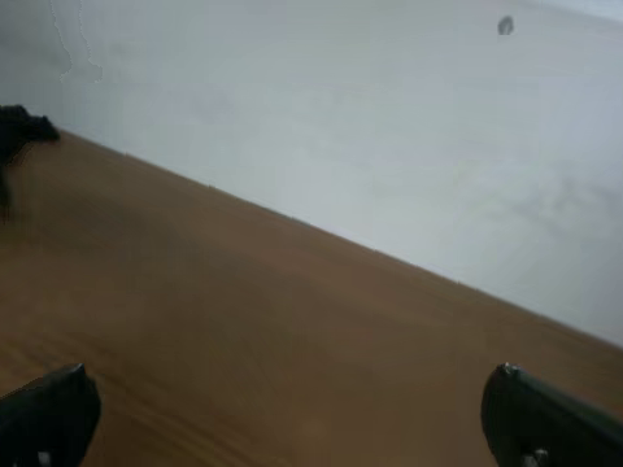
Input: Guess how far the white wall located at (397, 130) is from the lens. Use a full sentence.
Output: The depth of the white wall located at (397, 130) is 58.3 centimeters.
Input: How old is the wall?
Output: I can't tell the wall's age from the photo.
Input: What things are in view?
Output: A brown surface, a pale wall, a dark object at the left edge, and two black gripper fingers at the bottom corners.
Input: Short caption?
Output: Gripper over a bare brown surface
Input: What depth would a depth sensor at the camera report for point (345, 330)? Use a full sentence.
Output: The range from the camera to point (345, 330) is 47.4 centimeters.
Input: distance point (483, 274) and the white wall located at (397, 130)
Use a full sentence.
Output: The segment joining point (483, 274) and the white wall located at (397, 130) has a length of 24.3 centimeters.
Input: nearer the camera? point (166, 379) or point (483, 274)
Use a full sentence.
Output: When point (166, 379) and point (483, 274) are compared by distance to the camera, the closer is point (166, 379).
